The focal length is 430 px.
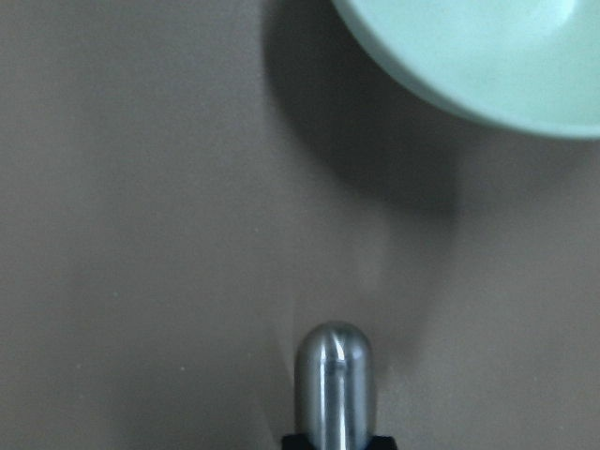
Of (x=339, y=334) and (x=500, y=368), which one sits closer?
(x=339, y=334)

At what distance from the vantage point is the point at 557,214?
0.16m

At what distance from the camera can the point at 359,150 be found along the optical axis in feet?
0.50

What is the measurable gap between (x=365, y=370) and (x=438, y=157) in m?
0.08

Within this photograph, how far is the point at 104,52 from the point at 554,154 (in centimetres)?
16.2

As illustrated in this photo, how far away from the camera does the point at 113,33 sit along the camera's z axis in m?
0.14

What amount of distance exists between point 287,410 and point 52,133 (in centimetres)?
12.7

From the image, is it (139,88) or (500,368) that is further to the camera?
(500,368)

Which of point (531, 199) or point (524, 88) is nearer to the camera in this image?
point (524, 88)

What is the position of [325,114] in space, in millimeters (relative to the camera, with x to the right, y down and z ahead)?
(9, -38, 151)

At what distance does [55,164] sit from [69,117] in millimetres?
16

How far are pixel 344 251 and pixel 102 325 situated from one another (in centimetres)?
8.9

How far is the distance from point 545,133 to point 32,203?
6.12 inches

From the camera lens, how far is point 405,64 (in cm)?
9.5

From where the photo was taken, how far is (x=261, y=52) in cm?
14.7

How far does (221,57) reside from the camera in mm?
146

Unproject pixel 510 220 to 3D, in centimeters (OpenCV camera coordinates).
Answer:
(7.7, -0.1, 16.0)

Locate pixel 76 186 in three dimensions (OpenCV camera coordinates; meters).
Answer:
(-0.076, -0.013, 0.147)

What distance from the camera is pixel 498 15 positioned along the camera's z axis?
146 millimetres

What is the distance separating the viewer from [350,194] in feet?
0.51

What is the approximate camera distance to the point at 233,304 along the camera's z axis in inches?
6.11
